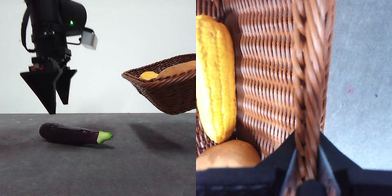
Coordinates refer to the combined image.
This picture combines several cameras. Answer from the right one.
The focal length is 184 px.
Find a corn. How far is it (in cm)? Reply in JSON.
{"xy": [211, 75], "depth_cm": 18.9}
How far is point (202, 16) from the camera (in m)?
0.183
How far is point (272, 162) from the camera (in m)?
0.083
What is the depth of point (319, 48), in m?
0.089
